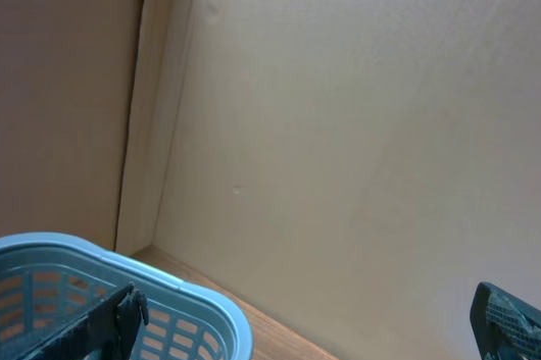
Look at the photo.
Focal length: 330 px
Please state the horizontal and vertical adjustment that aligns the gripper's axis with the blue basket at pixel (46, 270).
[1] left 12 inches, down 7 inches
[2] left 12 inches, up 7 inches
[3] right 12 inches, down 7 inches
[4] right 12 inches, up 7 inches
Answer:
1
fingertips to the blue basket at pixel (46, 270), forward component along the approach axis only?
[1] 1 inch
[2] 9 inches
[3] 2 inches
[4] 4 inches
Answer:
2
